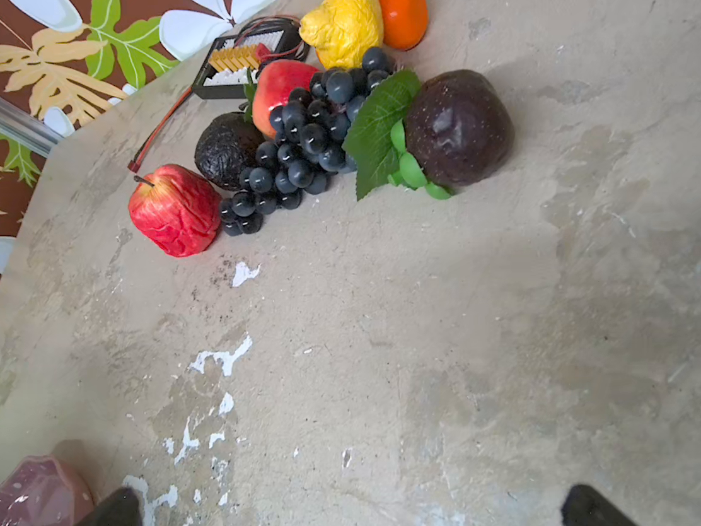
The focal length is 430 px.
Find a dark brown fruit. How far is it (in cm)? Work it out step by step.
Position in the image: (456, 121)
Edge pixels: (428, 81), (484, 177)
Apparent size = √((484 − 428)² + (177 − 81)²) = 111 px
Actual size ≈ 5.8 cm
Distance from the camera = focal length × actual size ÷ apparent size = 430 × 5.8 ÷ 111 = 22.5 cm
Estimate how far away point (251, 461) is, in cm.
28.0
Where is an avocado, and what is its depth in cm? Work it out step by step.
Position in the image: (229, 142)
Edge pixels: (208, 179), (247, 121)
Apparent size = √((247 − 208)² + (179 − 121)²) = 70 px
Actual size ≈ 5.5 cm
Distance from the camera = focal length × actual size ÷ apparent size = 430 × 5.5 ÷ 70 = 33.8 cm
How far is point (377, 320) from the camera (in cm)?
26.5
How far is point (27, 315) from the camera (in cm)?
56.8
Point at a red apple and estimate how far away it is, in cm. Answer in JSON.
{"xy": [174, 200], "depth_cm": 34.3}
